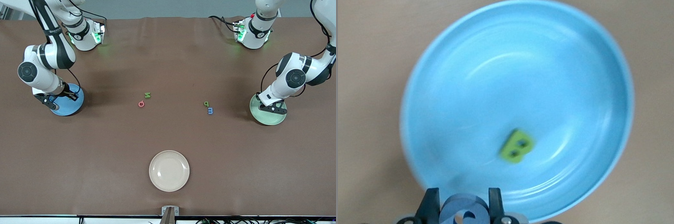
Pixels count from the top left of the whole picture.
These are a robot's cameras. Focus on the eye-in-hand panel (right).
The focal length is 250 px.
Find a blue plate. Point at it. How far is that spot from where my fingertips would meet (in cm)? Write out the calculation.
Where the fingertips would meet: pixel (463, 201), depth: about 16.4 cm
Blue plate: pixel (465, 59), depth: about 20.8 cm
Ahead = object depth - fingertip depth = 20.8 - 16.4 = 4.4 cm
Right of the fingertips: about -0.1 cm
Down from the fingertips: about -10.3 cm
Distance = sqrt(ahead^2 + right^2 + down^2) = sqrt(4.4^2 + (-0.1)^2 + (-10.3)^2) = 11.2 cm
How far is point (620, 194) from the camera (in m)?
0.274
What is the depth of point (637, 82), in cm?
24.1
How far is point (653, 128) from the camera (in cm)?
25.7
